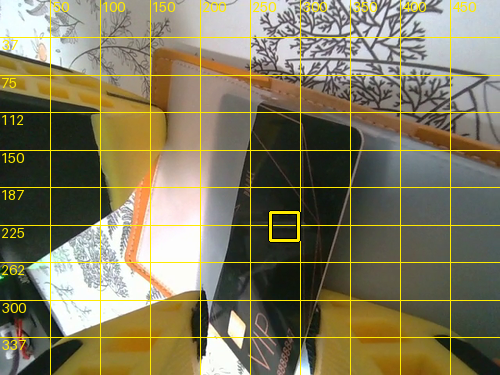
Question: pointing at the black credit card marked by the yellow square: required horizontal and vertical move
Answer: That's 0.8 cm right and 2.7 cm up.

